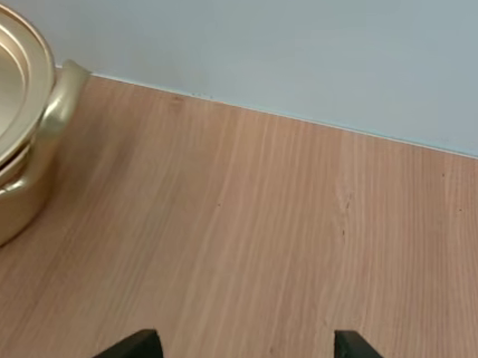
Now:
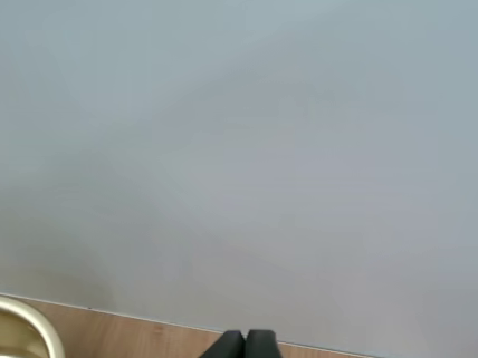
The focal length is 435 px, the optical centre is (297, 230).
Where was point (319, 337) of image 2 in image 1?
[381, 111]
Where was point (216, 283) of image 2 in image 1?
[257, 8]
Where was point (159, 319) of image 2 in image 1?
[178, 88]
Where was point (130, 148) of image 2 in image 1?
out of view
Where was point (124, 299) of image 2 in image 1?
[134, 51]
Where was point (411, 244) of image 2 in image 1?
out of view
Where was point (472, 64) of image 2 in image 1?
out of view
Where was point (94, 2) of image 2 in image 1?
out of view
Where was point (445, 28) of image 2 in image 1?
out of view
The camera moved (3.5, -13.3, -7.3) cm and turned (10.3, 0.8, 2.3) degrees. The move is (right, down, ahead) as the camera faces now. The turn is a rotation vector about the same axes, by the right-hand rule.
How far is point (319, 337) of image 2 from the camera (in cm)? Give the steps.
In image 1: (381, 111)
Lens distortion: small
With the camera's turn undone = (381, 111) rotated by (-10.3, -0.8, -2.3) degrees = (369, 189)
Shift in y = 189 - 337 = -148 px
Pixels from centre = 189 - 230 = -41 px
Depth = (focal length * move down - pixels from centre * move ahead) / shift = (435 * (-13.3) - (-41) * (-7.3)) / (-148) = (-5785.5 - 299.3) / (-148) = -6084.8 / (-148) = 41.1 cm
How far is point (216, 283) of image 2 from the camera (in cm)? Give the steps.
In image 1: (257, 8)
Lens distortion: small
With the camera's turn undone = (257, 8) rotated by (-10.3, -0.8, -2.3) degrees = (247, 101)
Shift in y = 101 - 283 = -182 px
Pixels from centre = 101 - 230 = -129 px
Depth = (focal length * move down - pixels from centre * move ahead) / shift = (435 * (-13.3) - (-129) * (-7.3)) / (-182) = (-5785.5 - 941.7) / (-182) = -6727.2 / (-182) = 37.0 cm
